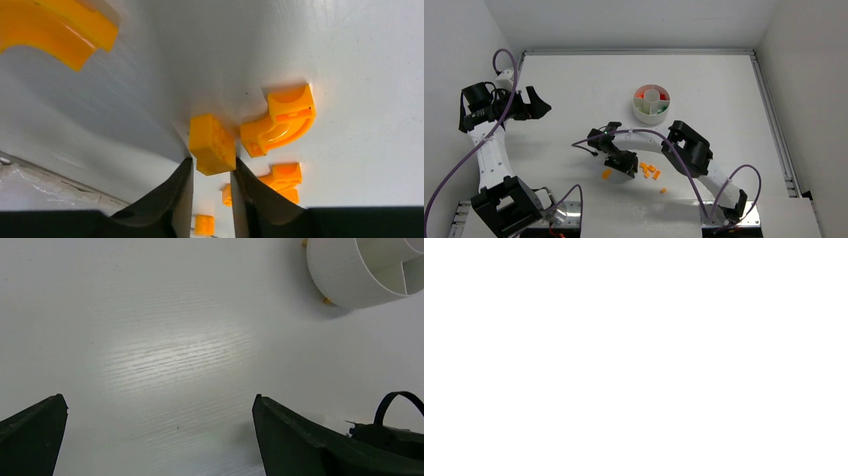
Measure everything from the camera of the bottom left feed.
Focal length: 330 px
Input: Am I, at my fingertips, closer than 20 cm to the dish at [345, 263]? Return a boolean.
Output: false
